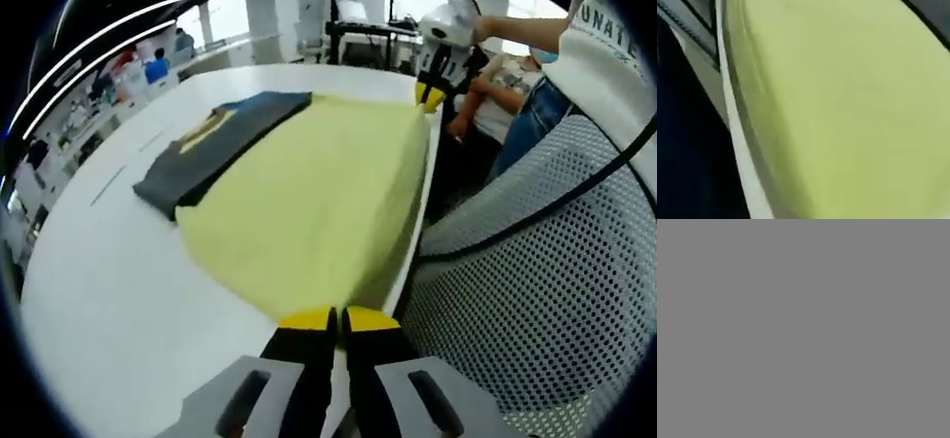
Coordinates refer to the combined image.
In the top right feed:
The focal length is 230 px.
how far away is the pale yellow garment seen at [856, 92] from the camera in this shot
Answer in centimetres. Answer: 18.4 cm
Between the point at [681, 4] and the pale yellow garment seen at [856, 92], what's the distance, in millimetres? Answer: 202 mm
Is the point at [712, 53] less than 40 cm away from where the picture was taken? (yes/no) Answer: yes
